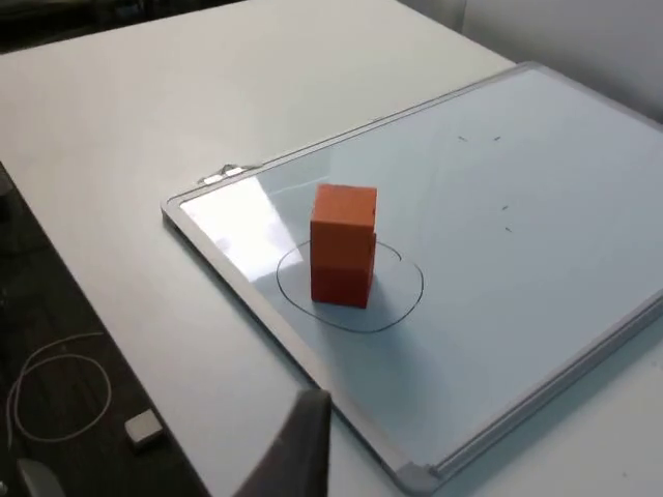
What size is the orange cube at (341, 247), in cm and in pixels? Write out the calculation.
True size ≈ 10.4 cm
Edges: (336, 303), (347, 186)
Size in the image = √((347 − 336)² + (303 − 186)²) = 118 px
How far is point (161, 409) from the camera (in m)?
0.478
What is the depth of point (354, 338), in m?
0.531
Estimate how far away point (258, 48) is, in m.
0.938
